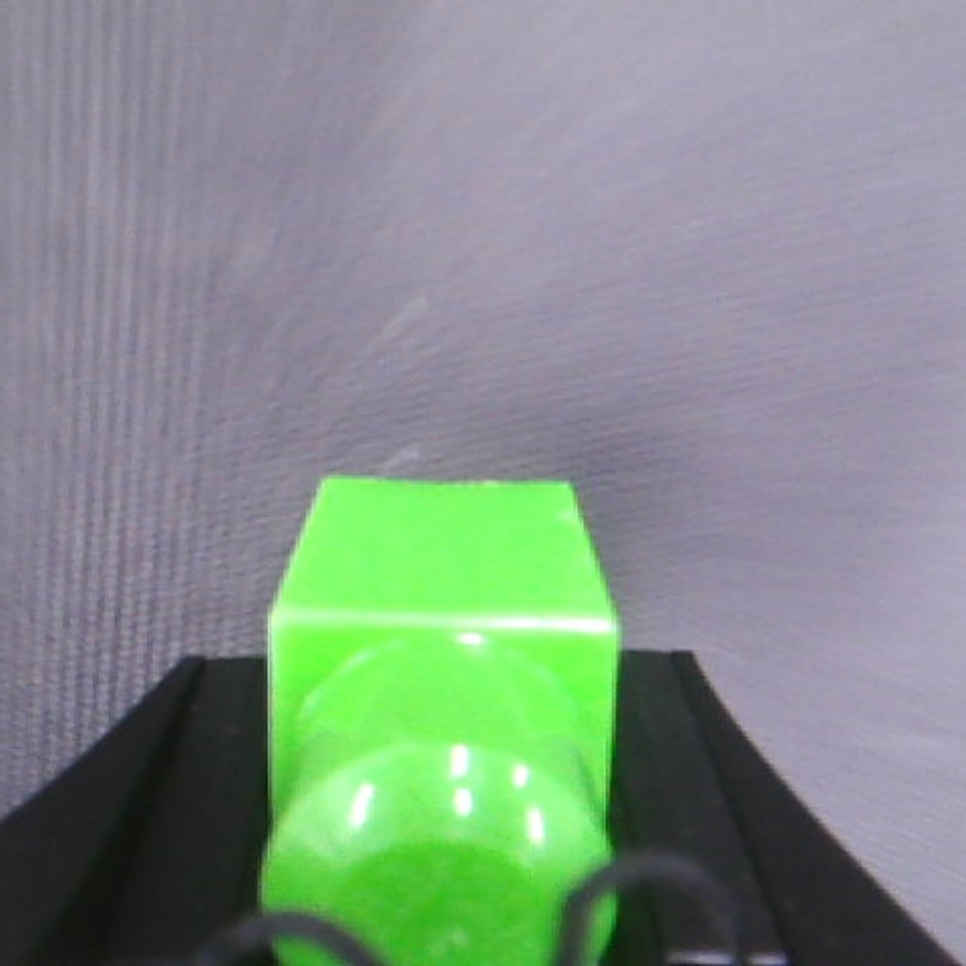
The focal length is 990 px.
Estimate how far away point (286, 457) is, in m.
0.142
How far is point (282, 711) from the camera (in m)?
0.088
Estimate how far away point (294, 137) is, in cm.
13.0
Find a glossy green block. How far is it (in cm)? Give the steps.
Location: (445, 624)
Edge pixels: (269, 718), (611, 728)
Span in pixels = √((611 − 269)² + (728 − 718)²) = 342 px
Real span ≈ 3.0 cm
Depth = focal length × real span / span in pixels = 990 × 3.0 / 342 = 8.7 cm
